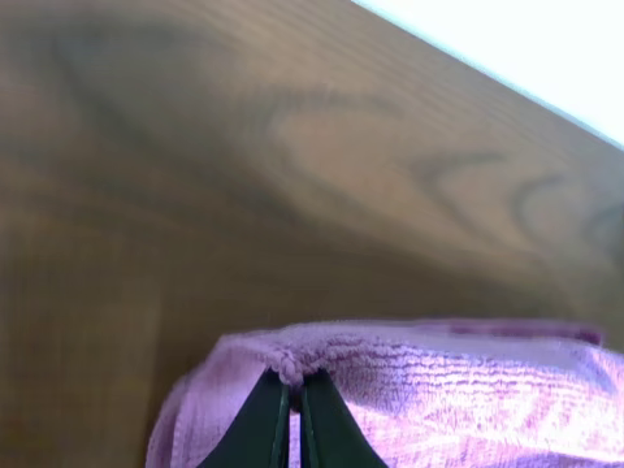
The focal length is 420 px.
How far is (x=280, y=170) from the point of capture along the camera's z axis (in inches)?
7.60

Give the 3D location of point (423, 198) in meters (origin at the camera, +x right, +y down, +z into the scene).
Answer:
(0.064, -0.021, 0.248)

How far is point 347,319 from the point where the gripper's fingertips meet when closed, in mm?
106

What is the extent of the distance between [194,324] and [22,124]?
0.09 meters

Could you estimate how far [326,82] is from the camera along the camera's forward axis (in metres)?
0.22

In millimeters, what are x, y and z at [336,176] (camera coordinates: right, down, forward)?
(12, -29, 212)

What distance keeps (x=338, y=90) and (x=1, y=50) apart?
0.15 metres

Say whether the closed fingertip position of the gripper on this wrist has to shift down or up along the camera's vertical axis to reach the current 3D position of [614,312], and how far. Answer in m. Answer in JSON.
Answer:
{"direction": "down", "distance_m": 0.032}

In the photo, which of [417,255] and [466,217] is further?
[466,217]

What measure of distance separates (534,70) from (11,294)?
14.63 inches

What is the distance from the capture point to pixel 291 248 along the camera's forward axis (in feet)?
0.62

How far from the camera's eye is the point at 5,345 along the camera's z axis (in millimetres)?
122

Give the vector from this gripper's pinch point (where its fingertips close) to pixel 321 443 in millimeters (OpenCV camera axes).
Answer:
(7, -4, -36)

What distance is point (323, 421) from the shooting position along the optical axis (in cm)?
6.5

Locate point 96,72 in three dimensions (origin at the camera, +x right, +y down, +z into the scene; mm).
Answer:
(-81, -61, 153)

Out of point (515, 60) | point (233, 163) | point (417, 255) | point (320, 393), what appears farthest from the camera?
point (515, 60)

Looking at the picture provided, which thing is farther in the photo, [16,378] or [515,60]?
[515,60]

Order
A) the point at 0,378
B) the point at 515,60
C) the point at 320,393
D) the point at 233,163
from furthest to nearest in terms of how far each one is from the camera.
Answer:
the point at 515,60
the point at 233,163
the point at 0,378
the point at 320,393

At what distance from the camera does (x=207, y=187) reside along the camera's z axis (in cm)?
17.0

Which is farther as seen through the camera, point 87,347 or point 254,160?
point 254,160

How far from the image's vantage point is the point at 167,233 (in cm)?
15.7

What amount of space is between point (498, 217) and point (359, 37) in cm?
14.8

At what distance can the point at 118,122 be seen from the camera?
155 mm

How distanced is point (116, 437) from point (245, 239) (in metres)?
0.08

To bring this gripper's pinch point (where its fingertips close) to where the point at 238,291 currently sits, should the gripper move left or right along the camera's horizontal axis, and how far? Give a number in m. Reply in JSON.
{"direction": "left", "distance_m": 0.024}

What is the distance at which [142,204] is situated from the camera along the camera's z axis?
0.15 m

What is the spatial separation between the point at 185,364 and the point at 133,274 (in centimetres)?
3.8
